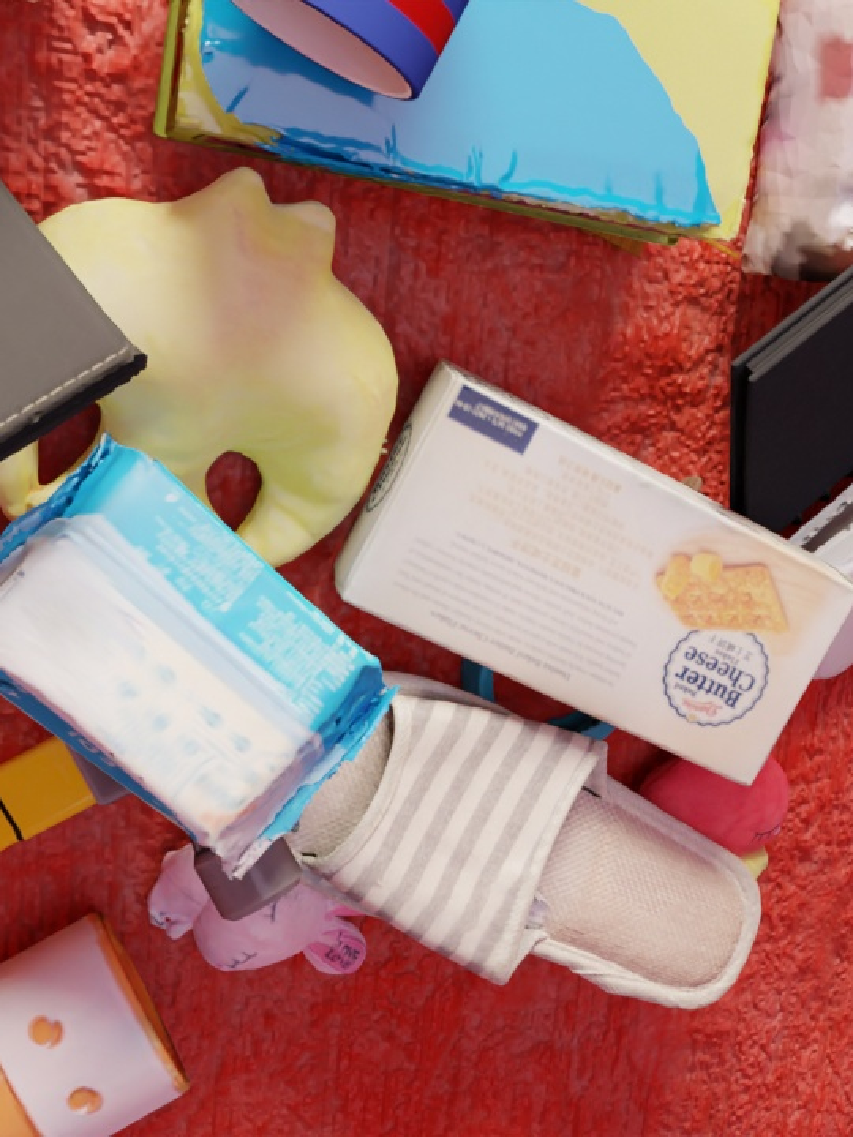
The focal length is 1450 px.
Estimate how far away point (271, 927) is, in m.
0.611
